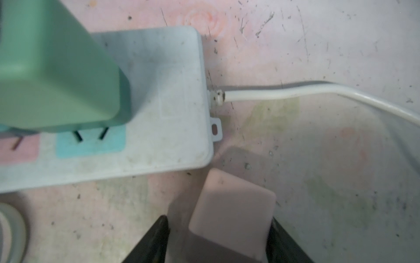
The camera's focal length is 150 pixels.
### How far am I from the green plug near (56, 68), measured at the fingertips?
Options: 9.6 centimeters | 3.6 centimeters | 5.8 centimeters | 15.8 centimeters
9.6 centimeters

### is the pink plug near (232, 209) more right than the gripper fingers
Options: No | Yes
Yes

